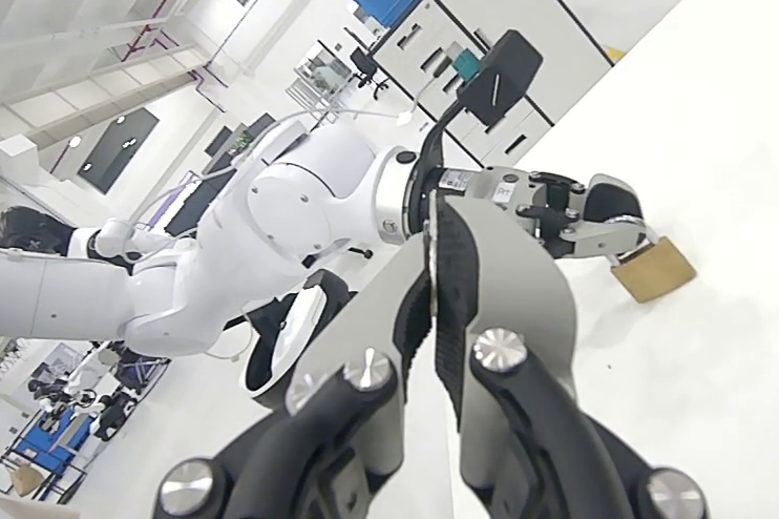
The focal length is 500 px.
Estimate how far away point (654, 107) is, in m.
0.501
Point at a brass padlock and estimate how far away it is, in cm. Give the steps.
Position in the image: (654, 270)
Edge pixels: (628, 290), (676, 248)
Size in pixels = √((676 - 628)² + (290 - 248)²) = 64 px
True size ≈ 4.3 cm
Depth = focal length · true size / size in pixels = 500 · 4.3 / 64 = 33.6 cm
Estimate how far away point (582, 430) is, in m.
0.074
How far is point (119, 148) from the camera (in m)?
5.905
